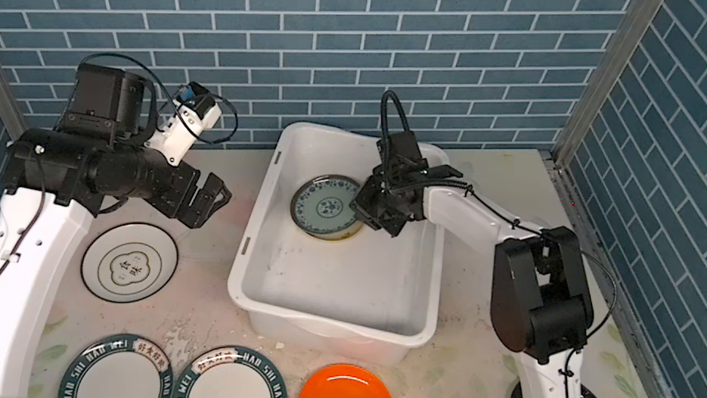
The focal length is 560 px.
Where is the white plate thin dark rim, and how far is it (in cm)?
(131, 261), 104.8 cm
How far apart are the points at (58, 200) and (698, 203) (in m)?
0.943
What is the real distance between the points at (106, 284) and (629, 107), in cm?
103.8
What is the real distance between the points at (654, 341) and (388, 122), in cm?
63.1
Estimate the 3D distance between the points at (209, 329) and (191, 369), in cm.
8.3
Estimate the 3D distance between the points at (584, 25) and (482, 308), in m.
0.560
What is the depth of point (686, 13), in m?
0.907
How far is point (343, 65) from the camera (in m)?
1.098
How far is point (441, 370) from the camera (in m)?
0.921
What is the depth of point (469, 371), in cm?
91.5
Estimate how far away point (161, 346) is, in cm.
93.6
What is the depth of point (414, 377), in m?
0.913
